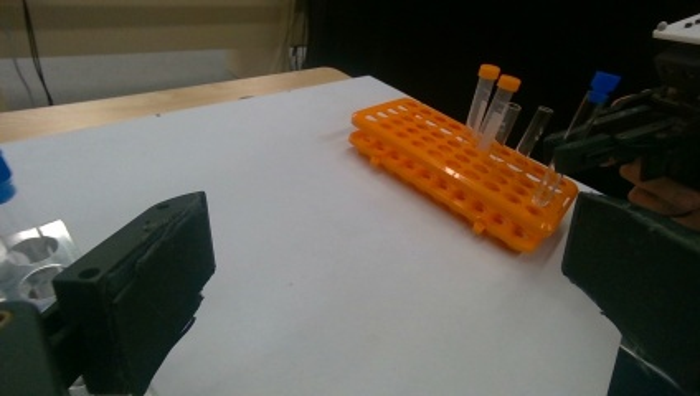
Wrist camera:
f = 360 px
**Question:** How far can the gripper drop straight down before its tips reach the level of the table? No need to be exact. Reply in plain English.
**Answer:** I'd estimate 152mm.

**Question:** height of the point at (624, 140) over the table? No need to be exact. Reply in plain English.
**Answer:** Its height is 139mm.

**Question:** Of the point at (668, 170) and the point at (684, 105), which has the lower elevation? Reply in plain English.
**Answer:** It's the point at (668, 170).

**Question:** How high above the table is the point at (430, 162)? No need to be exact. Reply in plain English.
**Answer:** It's 47mm up.

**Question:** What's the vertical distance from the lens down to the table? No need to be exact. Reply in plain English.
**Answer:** The camera is at 224mm.

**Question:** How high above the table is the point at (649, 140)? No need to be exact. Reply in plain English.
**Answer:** Its height is 144mm.

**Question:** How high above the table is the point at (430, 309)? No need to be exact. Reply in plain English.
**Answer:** It's 0mm up.

